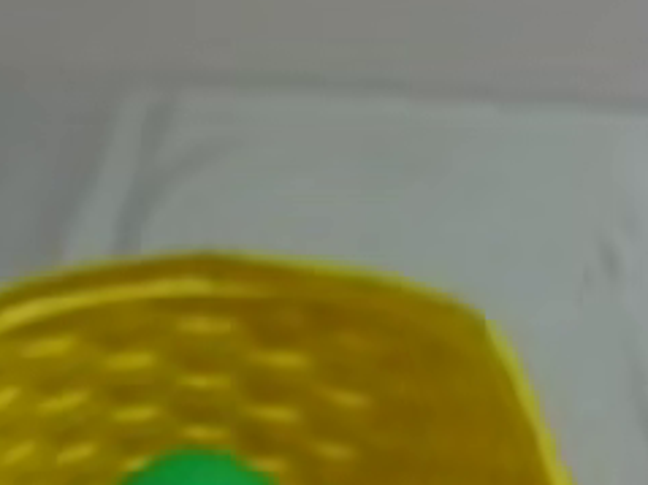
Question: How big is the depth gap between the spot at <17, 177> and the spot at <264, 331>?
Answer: 0.25 meters

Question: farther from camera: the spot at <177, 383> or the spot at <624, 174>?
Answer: The spot at <624, 174>

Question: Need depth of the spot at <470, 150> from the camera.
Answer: 0.64 meters

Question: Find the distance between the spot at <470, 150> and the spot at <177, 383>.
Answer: 0.34 meters

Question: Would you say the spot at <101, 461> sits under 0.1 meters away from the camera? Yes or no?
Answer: No

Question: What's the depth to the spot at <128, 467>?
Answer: 0.36 meters

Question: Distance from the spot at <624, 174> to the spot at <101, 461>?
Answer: 0.39 meters

